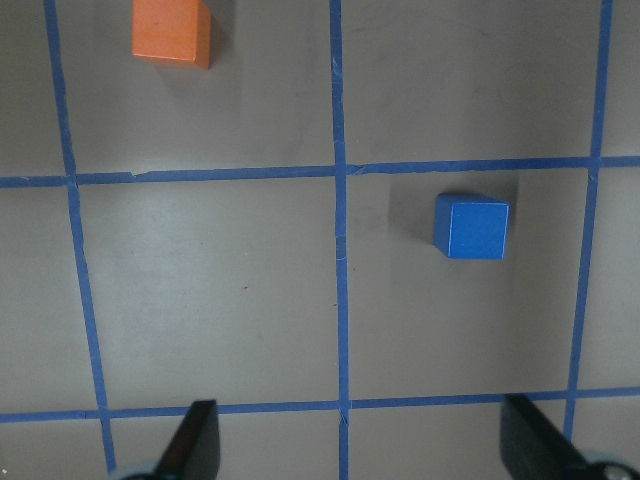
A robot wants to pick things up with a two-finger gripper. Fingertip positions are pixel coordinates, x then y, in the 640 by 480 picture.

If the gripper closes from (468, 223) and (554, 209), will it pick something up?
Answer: No

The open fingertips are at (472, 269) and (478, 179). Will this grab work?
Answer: Yes

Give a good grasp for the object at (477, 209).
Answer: [[428, 246], [500, 196]]

